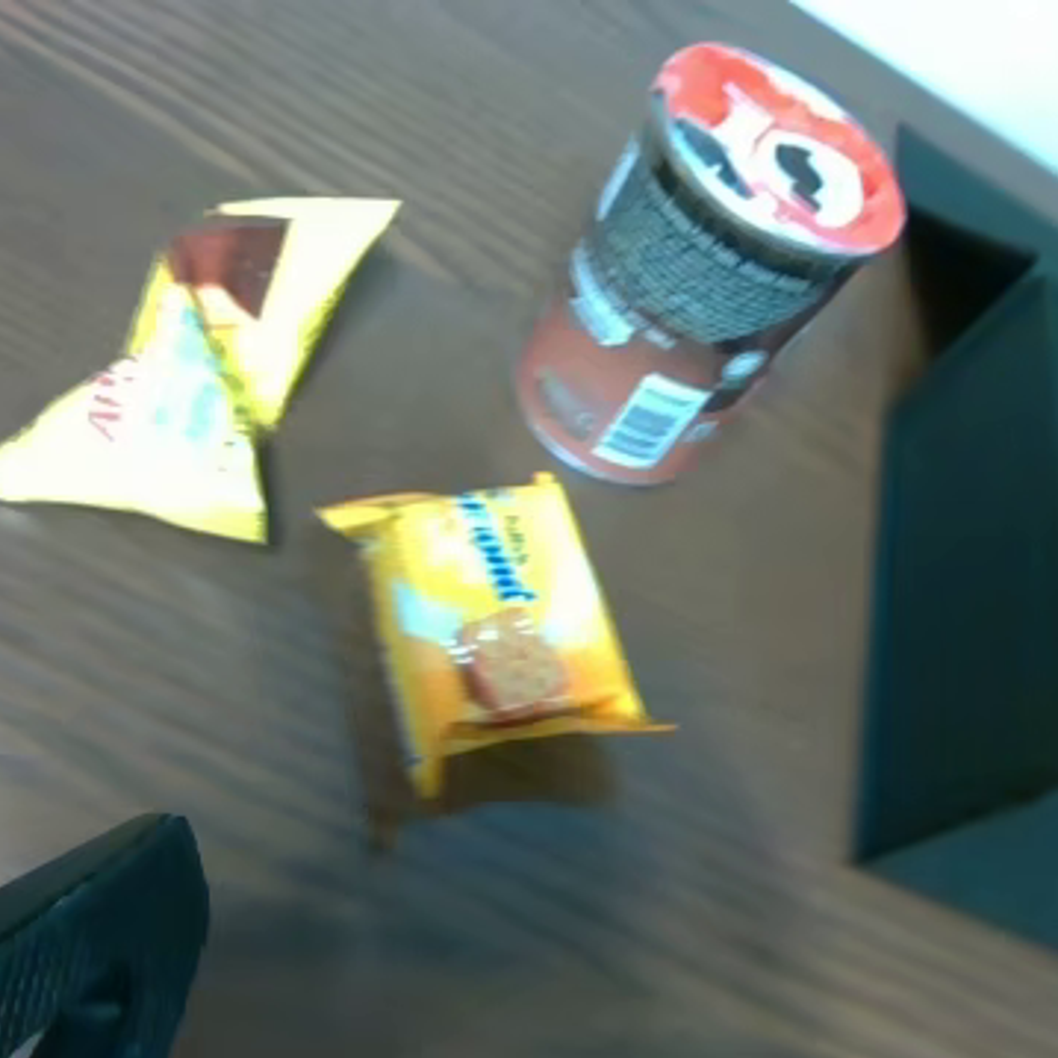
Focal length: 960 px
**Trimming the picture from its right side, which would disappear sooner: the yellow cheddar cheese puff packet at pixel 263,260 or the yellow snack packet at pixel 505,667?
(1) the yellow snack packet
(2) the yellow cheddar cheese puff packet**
(1) the yellow snack packet

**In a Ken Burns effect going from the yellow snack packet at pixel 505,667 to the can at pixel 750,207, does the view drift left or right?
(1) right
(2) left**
(1) right

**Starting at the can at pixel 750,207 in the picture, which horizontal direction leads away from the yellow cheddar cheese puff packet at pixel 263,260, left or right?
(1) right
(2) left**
(1) right

